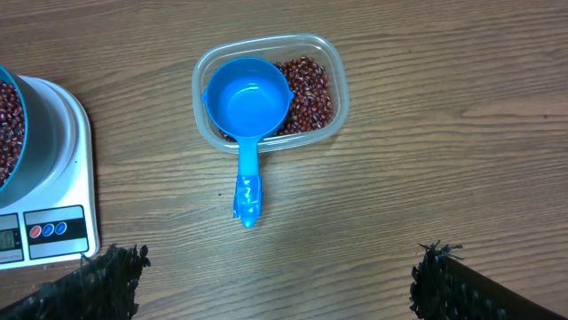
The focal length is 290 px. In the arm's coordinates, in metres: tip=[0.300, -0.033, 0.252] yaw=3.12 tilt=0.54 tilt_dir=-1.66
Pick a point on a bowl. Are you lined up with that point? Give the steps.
Bowl: at (280, 48)
Going straight down, the gripper lands at: (273, 210)
Gap right in the image ≈ 0.005 m
Gap up in the image ≈ 0.177 m
Image right, in the arm's axes = (cos(yaw), sin(yaw)) = (cos(3.12), sin(3.12)) = (-1.000, 0.022)
Image up, in the arm's axes = (-sin(yaw), cos(yaw)) = (-0.022, -1.000)
Move = gap right * image right + gap up * image up = 0.005 * (-1.000, 0.022) + 0.177 * (-0.022, -1.000) = (-0.009, -0.177) m
Target = tip + move = (0.300, -0.033) + (-0.009, -0.177) = (0.291, -0.210) m
Distance to move = sqrt((-0.009)^2 + (-0.177)^2) = 0.177 m
Lined up (within 0.02 m)? 0.177 >= 0.02, so no
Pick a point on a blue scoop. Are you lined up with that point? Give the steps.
Blue scoop: at (247, 97)
Going straight down, the gripper lands at: (273, 210)
Gap right in the image ≈ -0.033 m
Gap up in the image ≈ 0.131 m
Image right, in the arm's axes = (cos(yaw), sin(yaw)) = (cos(3.12), sin(3.12)) = (-1.000, 0.022)
Image up, in the arm's axes = (-sin(yaw), cos(yaw)) = (-0.022, -1.000)
Move = gap right * image right + gap up * image up = -0.033 * (-1.000, 0.022) + 0.131 * (-0.022, -1.000) = (0.030, -0.132) m
Target = tip + move = (0.300, -0.033) + (0.030, -0.132) = (0.330, -0.165) m
Distance to move = sqrt(0.030^2 + (-0.132)^2) = 0.135 m
Lined up (within 0.02 m)? 0.135 >= 0.02, so no
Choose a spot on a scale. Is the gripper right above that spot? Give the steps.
Scale: at (48, 221)
Going straight down, the gripper lands at: (273, 210)
Gap right in the image ≈ -0.261 m
Gap up in the image ≈ -0.014 m
Image right, in the arm's axes = (cos(yaw), sin(yaw)) = (cos(3.12), sin(3.12)) = (-1.000, 0.022)
Image up, in the arm's axes = (-sin(yaw), cos(yaw)) = (-0.022, -1.000)
Move = gap right * image right + gap up * image up = -0.261 * (-1.000, 0.022) + (-0.014) * (-0.022, -1.000) = (0.261, 0.008) m
Target = tip + move = (0.300, -0.033) + (0.261, 0.008) = (0.561, -0.025) m
Distance to move = sqrt(0.261^2 + 0.008^2) = 0.261 m
Lined up (within 0.02 m)? 0.261 >= 0.02, so no
